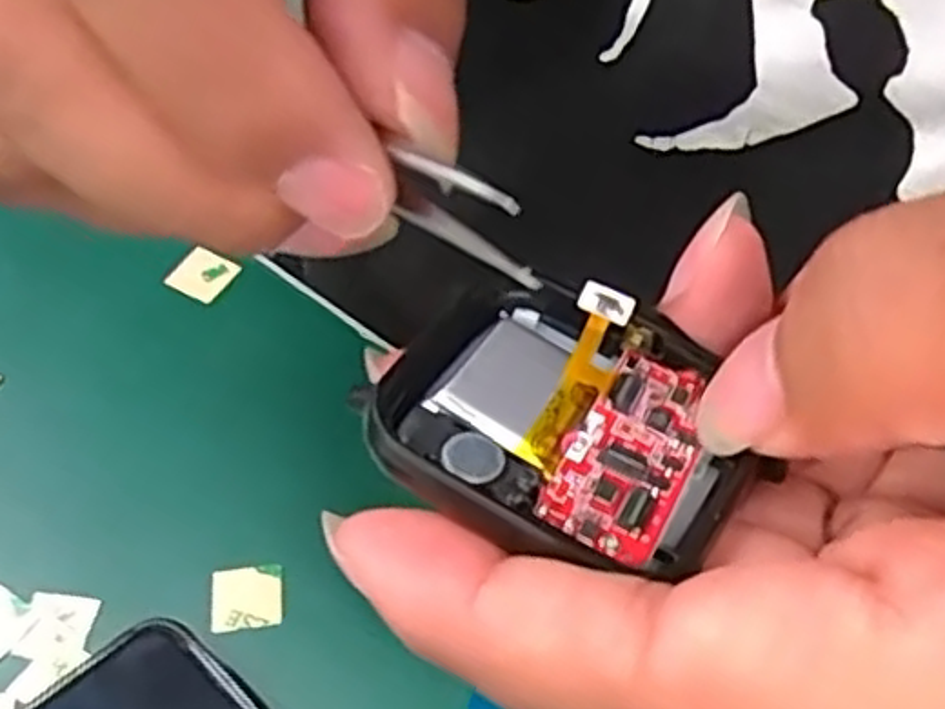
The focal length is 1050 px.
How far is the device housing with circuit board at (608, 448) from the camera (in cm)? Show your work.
Opposite edges: (407, 347), (701, 566)
Physical size ≈ 4.5 cm
Size in the image = √((701 − 407)² + (566 − 347)²) = 367 px
Distance from the camera = focal length × physical size / size in the image = 1050 × 4.5 / 367 = 12.9 cm
